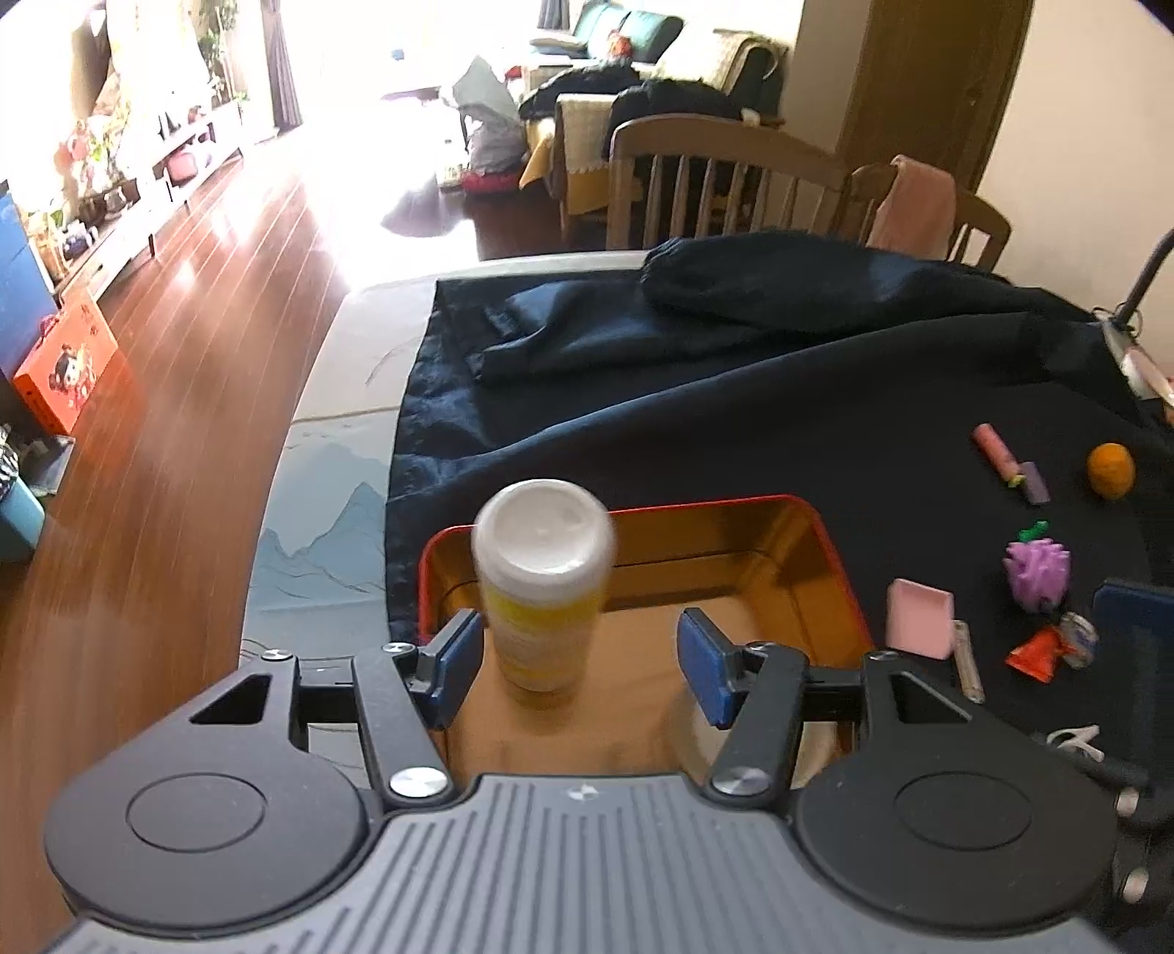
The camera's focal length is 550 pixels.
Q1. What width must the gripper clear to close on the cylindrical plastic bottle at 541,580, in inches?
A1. approx. 1.8 inches

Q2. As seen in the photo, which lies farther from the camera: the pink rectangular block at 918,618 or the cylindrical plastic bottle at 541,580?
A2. the pink rectangular block

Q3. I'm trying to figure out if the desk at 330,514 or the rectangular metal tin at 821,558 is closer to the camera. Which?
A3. the rectangular metal tin

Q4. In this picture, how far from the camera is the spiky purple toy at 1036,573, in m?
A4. approx. 0.262 meters

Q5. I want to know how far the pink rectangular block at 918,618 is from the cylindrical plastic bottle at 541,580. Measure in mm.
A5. approx. 245 millimeters

